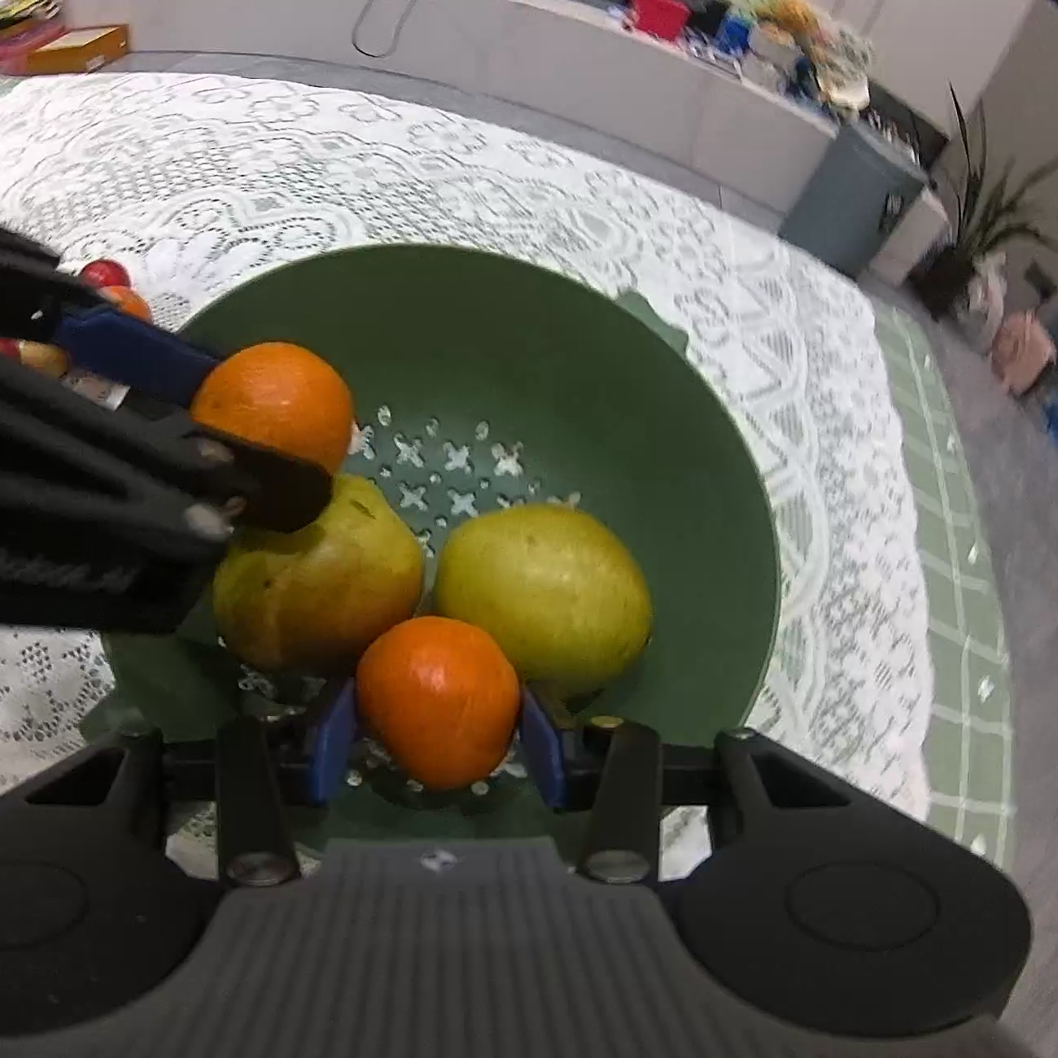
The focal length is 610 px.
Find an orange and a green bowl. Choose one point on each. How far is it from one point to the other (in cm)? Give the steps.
Orange: pixel (438, 684), depth ≈ 12.6 cm
Green bowl: pixel (500, 383), depth ≈ 23.9 cm
Difference across the image ≈ 9.8 cm
Depth difference = 23.9 − 12.6 = 11.3 cm
Distance = √(difference across the image² + depth difference²) = √(9.8² + 11.3²) = 15.0 cm
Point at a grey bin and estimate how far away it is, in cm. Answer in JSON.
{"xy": [863, 189], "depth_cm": 94.8}
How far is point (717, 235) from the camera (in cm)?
39.5
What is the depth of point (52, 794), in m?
0.065
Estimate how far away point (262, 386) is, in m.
0.144
